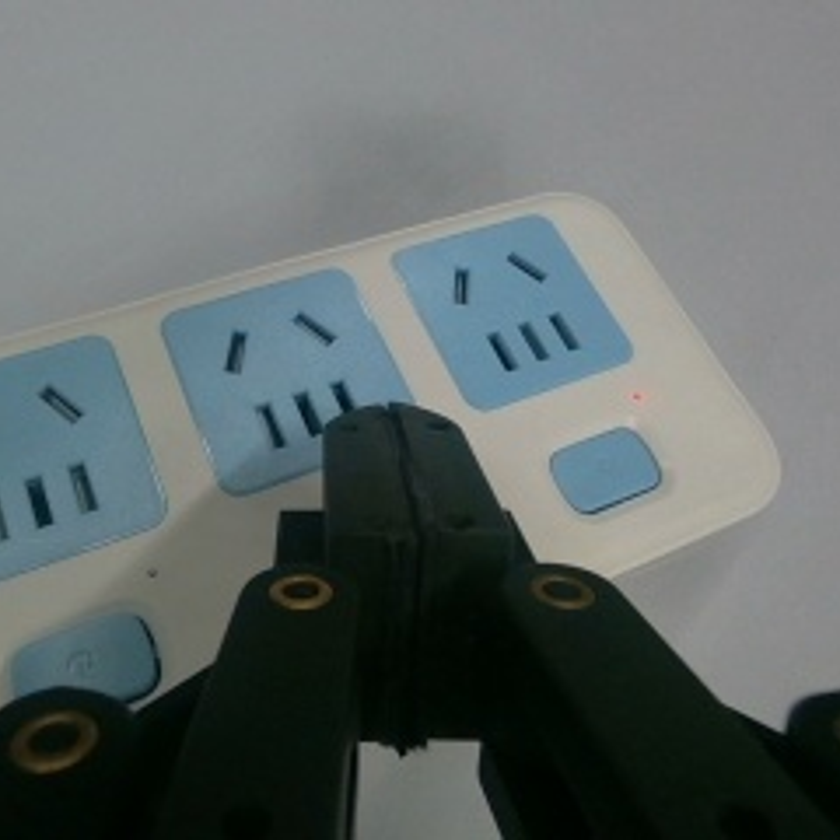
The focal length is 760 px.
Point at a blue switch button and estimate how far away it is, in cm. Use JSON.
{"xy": [607, 470], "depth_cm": 12.2}
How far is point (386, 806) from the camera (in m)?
0.125
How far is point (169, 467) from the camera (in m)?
0.113
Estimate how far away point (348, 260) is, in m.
0.134
